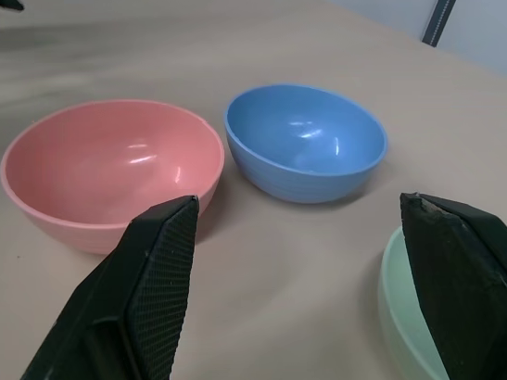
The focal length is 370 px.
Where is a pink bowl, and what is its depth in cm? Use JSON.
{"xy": [93, 164], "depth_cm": 27.2}
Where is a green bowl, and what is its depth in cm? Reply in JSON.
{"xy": [399, 331], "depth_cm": 17.0}
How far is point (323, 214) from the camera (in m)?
0.277
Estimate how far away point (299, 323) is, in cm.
20.7
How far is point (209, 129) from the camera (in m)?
0.264
